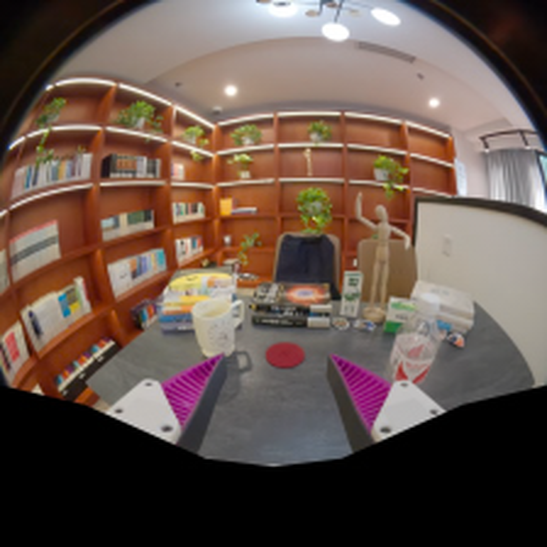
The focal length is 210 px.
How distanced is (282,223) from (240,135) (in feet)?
3.965

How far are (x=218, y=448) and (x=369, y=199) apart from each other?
2553 mm

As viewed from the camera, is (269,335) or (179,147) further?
(179,147)

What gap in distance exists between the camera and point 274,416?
29.8 centimetres

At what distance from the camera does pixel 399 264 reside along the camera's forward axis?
1.104 meters

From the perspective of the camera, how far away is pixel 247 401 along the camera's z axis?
33.0 cm

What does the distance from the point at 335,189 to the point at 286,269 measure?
5.010 feet

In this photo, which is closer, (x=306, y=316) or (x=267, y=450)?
(x=267, y=450)

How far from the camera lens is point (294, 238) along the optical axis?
3.963 feet

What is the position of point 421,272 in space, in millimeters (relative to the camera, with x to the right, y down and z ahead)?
(973, -3, 1169)

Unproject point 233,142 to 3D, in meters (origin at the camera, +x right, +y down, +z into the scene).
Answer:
(-0.518, -1.638, 2.299)

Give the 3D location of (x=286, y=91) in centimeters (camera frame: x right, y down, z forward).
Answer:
(13.7, -197.2, 167.3)

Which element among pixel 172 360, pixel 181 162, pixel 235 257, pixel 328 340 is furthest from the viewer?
pixel 235 257

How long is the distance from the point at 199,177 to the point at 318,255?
79.97 inches

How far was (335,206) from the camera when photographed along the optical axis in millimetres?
2301

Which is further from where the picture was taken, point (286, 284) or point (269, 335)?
point (286, 284)

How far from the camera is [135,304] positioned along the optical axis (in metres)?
1.610

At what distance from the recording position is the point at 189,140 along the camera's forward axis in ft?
6.196

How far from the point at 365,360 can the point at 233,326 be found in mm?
308

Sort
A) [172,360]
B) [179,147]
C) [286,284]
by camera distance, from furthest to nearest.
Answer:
[179,147]
[286,284]
[172,360]

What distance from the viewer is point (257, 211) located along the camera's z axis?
8.331 ft

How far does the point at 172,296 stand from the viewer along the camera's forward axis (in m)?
0.580

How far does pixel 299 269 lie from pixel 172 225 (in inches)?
51.10
